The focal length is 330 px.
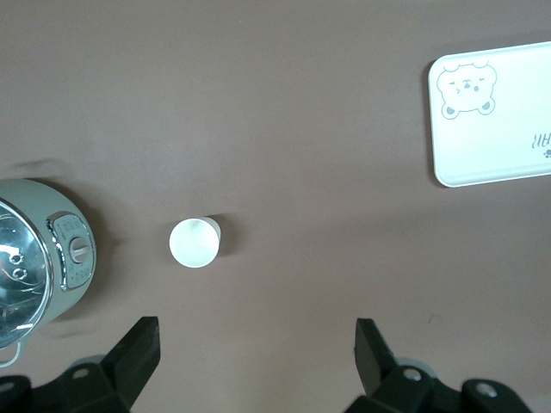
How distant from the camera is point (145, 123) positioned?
1.860 ft

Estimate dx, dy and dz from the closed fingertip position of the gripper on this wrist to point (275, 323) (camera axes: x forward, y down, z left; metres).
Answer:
(0.455, 0.148, -0.004)

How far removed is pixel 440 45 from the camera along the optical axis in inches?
21.92

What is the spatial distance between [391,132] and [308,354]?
1.422ft

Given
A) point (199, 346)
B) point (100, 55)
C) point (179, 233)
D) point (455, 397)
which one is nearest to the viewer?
point (455, 397)

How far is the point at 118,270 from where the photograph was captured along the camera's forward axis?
1.976 ft

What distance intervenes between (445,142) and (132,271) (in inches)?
23.68

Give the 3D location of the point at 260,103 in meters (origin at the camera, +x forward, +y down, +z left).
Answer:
(0.566, -0.181, 0.030)

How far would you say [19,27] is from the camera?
0.543 meters

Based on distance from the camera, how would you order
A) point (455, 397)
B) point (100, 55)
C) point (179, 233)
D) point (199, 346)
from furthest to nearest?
point (199, 346) → point (100, 55) → point (179, 233) → point (455, 397)

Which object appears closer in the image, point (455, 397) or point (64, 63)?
point (455, 397)

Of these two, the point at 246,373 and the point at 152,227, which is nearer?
the point at 152,227

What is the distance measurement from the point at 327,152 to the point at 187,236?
0.273 meters

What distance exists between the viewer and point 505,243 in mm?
605

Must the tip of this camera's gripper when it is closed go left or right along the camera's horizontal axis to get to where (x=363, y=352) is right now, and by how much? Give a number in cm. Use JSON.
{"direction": "right", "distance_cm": 4.5}

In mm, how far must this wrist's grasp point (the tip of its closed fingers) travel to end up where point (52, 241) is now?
437

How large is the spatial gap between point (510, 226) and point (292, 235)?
39.8cm

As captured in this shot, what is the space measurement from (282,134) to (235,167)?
3.91 inches

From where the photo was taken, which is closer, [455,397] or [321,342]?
[455,397]

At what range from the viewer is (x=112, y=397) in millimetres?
95

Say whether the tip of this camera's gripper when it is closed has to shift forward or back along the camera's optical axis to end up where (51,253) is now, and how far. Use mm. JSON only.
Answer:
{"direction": "forward", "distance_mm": 301}

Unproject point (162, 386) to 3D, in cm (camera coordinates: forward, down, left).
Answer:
(63.4, 33.8, 22.2)

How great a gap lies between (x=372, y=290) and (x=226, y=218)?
297 millimetres

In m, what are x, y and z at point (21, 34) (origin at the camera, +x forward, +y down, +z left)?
(0.544, -0.288, 0.420)

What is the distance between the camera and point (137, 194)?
1.916ft

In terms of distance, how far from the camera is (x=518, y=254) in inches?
23.96

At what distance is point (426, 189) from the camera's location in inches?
23.21
